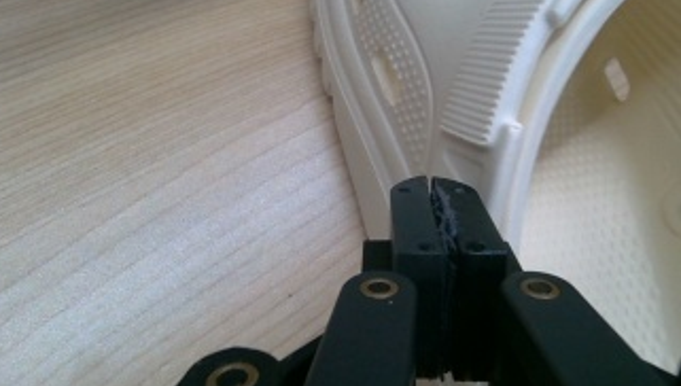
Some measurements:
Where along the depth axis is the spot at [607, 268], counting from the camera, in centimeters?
15.7
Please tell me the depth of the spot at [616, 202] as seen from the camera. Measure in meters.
0.162
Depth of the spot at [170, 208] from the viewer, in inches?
6.0
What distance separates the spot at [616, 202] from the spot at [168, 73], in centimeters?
16.8
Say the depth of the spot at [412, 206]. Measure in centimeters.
9.3
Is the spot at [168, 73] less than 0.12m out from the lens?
No.
